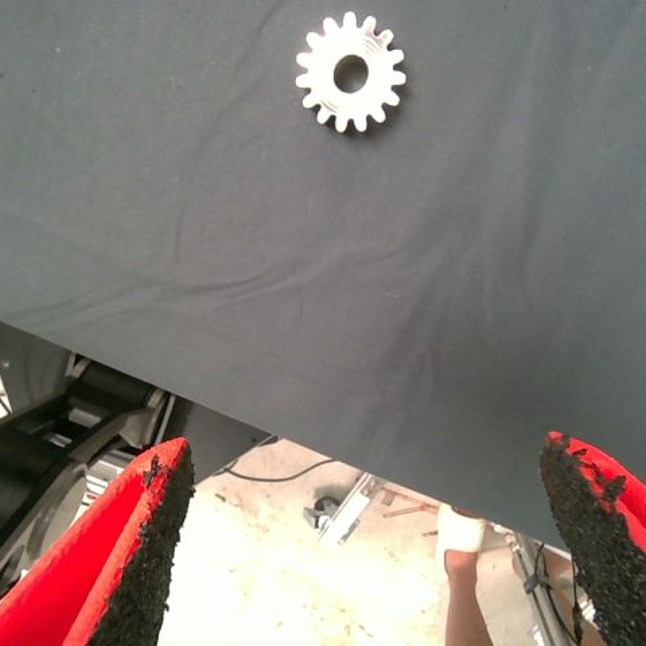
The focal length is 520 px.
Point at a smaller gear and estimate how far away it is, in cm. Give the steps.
Location: (346, 39)
Edges: (301, 75), (395, 69)
Span in pixels = sqrt((395 - 301)^2 + (75 - 69)^2) = 94 px
Physical span ≈ 4.7 cm
Depth = focal length * physical span / span in pixels = 520 * 4.7 / 94 = 26.0 cm
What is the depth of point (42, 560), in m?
0.065
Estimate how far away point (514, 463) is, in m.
0.332
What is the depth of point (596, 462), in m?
0.081
